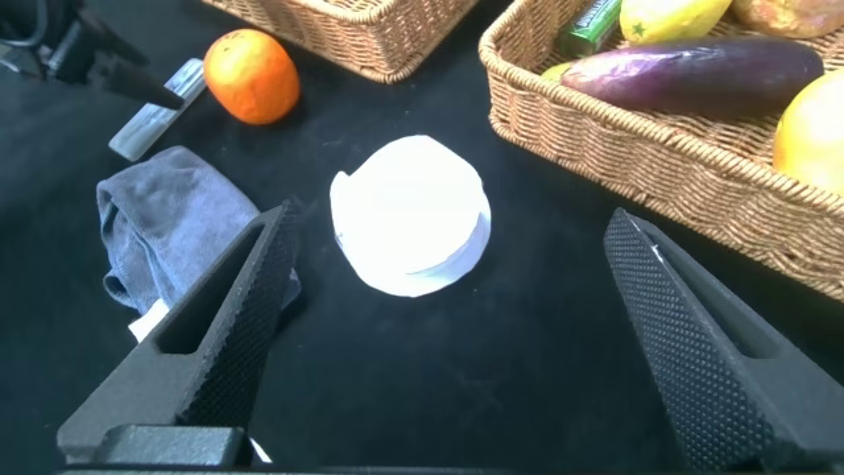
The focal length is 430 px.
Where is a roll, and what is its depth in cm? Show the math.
Position in the image: (412, 215)
Endpoints: (346, 258), (479, 177)
Size in pixels = sqrt((479 - 346)^2 + (258 - 177)^2) = 156 px
Physical size ≈ 10.0 cm
Distance = focal length * physical size / size in pixels = 430 * 10.0 / 156 = 27.6 cm
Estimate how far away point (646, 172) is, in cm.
24.8
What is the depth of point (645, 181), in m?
0.255
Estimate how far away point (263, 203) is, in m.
0.351
